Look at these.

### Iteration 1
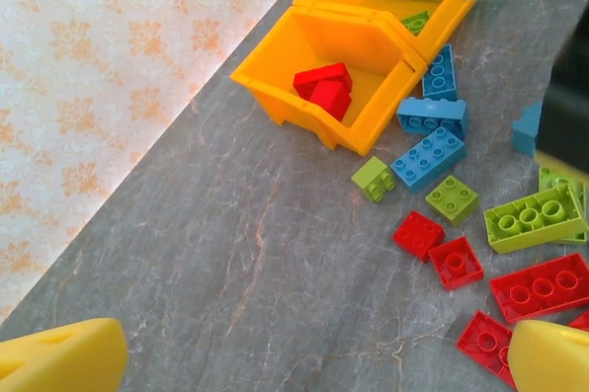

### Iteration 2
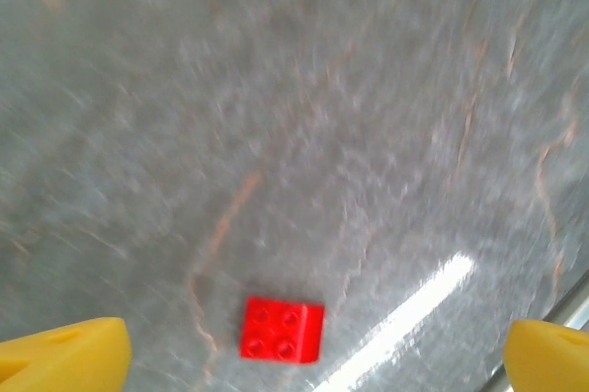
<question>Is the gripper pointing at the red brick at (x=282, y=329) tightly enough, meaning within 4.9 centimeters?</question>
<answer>No</answer>
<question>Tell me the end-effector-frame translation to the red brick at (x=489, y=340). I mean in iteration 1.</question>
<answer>12.4 centimeters to the right; 14.3 centimeters down; 13.6 centimeters forward</answer>
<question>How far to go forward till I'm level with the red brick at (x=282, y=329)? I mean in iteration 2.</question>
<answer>About 8.8 centimeters</answer>
